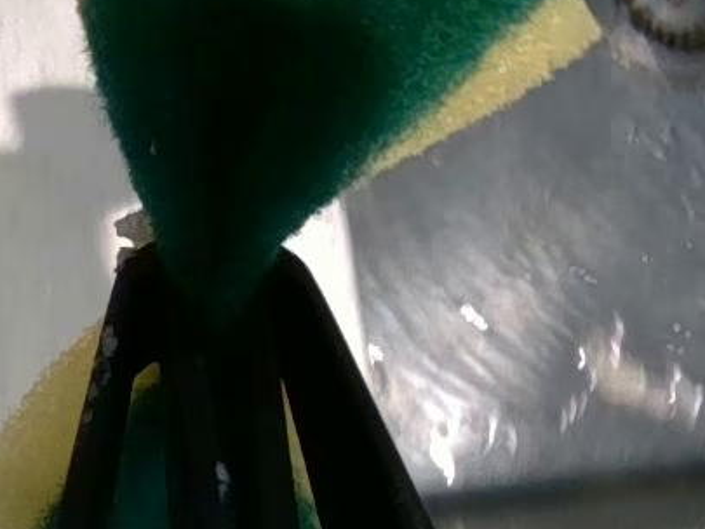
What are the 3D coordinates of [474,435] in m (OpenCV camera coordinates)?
(0.064, 0.096, 0.652)

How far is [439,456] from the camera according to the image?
2.116ft

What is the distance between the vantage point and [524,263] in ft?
2.23

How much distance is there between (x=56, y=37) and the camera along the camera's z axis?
417 millimetres

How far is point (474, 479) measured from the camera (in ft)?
2.12

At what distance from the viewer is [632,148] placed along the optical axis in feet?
2.30

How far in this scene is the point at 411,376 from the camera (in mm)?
658

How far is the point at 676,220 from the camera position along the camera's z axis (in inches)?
27.33

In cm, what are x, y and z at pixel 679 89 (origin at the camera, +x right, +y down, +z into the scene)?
(18.3, -10.0, 71.4)

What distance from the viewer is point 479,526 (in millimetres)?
632

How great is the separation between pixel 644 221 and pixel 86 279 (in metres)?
0.39

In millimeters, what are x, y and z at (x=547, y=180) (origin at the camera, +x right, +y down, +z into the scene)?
(107, -48, 693)

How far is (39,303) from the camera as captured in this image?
0.40m

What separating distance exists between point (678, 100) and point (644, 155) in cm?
4.1
